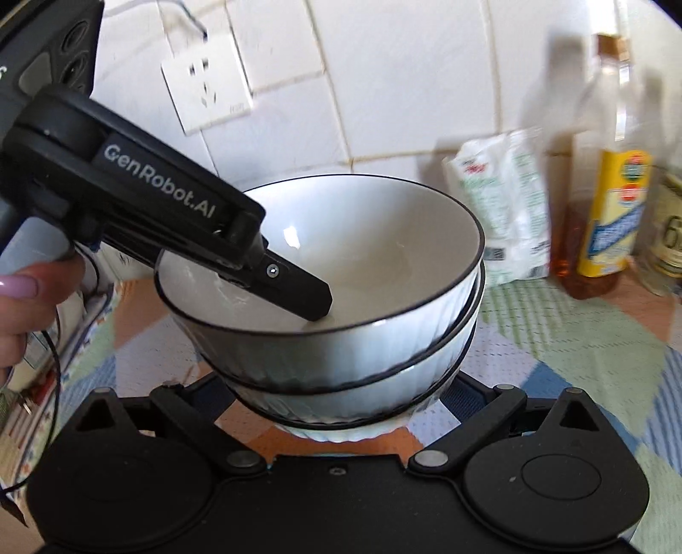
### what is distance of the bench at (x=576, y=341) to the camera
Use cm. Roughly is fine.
I'd say 23 cm.

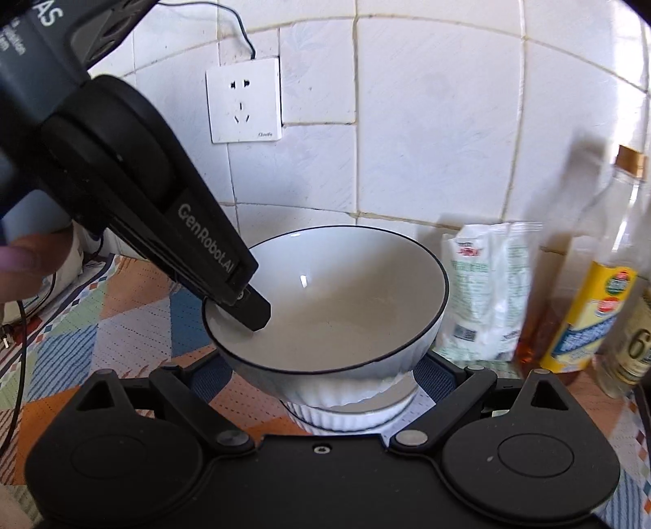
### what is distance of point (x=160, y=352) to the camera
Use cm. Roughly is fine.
I'd say 32 cm.

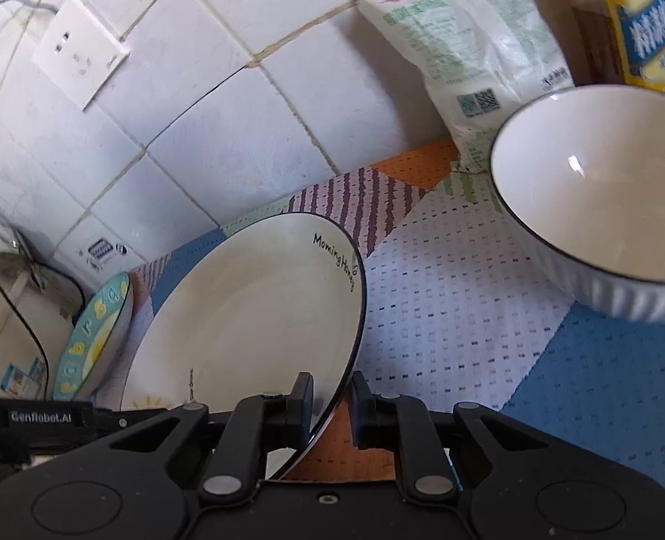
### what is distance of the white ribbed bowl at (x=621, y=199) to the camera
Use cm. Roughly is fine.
I'd say 13 cm.

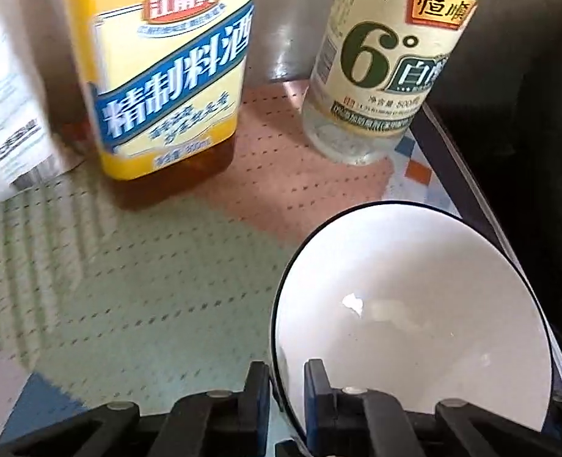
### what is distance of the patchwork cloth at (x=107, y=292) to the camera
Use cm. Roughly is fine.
I'd say 22 cm.

